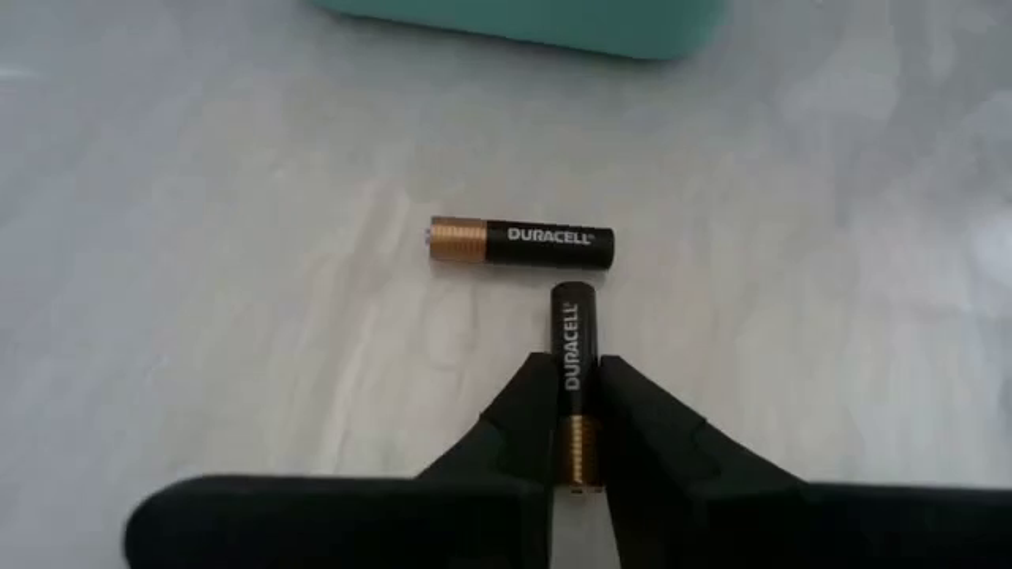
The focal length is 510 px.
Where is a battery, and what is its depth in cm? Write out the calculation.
Pixel: (468, 239)
Edge pixels: (427, 237), (615, 250)
Span in the image = sqrt((615 - 427)**2 + (250 - 237)**2) = 188 px
Actual span ~ 3.6 cm
Depth = focal length * actual span / span in the image = 510 * 3.6 / 188 = 9.8 cm
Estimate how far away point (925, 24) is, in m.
0.148
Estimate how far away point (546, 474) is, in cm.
6.4
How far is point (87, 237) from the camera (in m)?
0.097
